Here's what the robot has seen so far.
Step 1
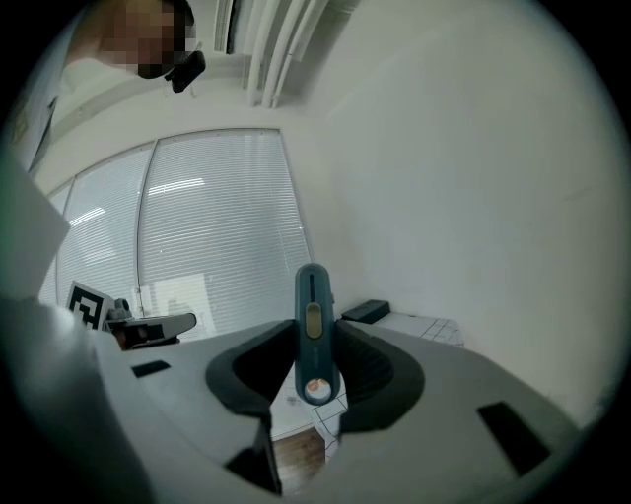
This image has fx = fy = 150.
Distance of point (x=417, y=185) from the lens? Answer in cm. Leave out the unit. 51.4
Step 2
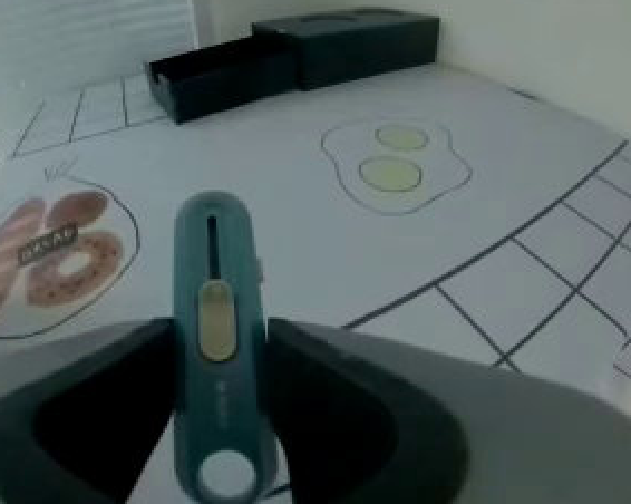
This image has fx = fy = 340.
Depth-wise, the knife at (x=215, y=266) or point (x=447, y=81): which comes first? knife at (x=215, y=266)
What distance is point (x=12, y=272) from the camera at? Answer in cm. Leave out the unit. 16.4
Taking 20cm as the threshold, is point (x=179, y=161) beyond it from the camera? Yes
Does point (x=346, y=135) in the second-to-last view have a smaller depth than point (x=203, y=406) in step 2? No
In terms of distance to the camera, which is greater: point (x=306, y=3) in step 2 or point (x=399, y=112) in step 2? point (x=306, y=3) in step 2
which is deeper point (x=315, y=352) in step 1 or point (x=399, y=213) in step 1 point (x=399, y=213) in step 1
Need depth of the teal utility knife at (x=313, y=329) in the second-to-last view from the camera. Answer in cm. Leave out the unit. 10.3
